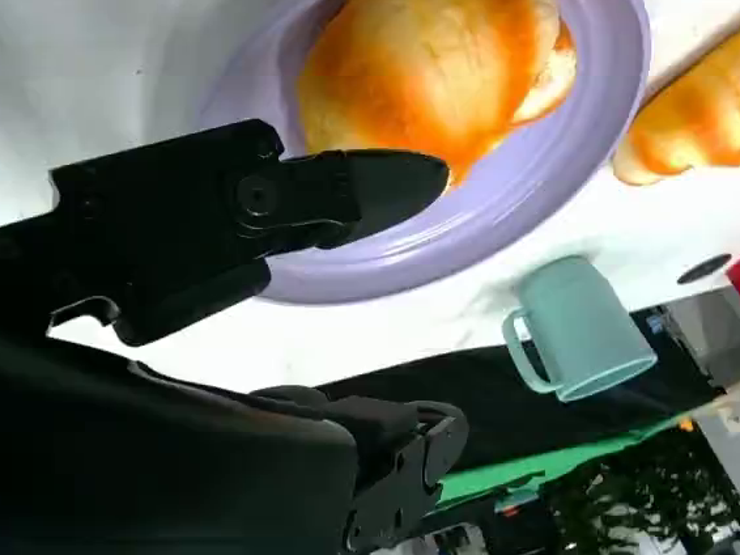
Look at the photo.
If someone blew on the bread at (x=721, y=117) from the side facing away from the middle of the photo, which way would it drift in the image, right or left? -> Left.
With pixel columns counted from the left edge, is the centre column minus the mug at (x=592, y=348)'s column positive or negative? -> Negative.
